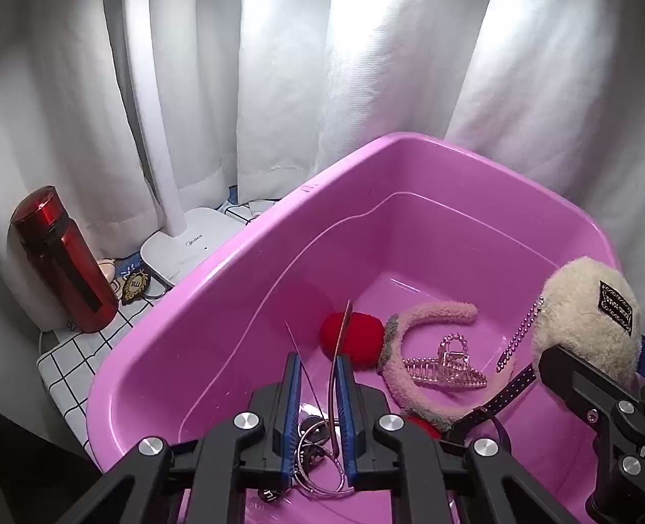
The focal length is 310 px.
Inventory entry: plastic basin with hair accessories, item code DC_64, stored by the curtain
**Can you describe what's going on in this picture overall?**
A black robot gripper with blue-lined jaws reaches into a glossy plastic basin holding hair accessories, metal rings and a fluffy cream item. A red bottle and the base of a white stand sit on a surface to the left. Pale curtains hang behind everything.

**How far back from the lens is the grid-pattern cloth @ x=75, y=356? Report lengths in cm. Round it.**
28

**Is the pink plastic tub @ x=369, y=169 less than 37 cm away from where the picture was taken?**
Yes.

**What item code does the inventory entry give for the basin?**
The item code given for the basin is DC_64.

**the red bottle @ x=60, y=260 further than 40 cm from cam**
No.

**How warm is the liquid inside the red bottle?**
The photo can't show the temperature, or even whether there is any liquid in the bottle.

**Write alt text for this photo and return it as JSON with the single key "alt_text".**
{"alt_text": "A robot gripper over a pink basin of fuzzy and shiny accessories, with a red bottle and white curtains nearby."}

